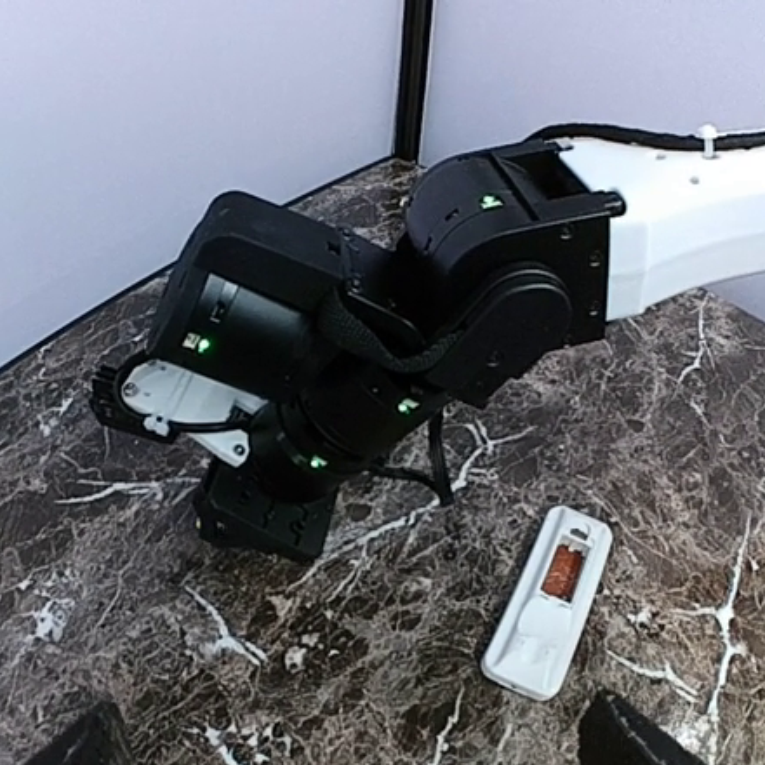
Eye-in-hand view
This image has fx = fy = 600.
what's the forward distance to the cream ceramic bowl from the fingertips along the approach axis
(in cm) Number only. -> not in this picture
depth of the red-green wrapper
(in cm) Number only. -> not in the image
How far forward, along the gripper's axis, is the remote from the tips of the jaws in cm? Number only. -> 19.4
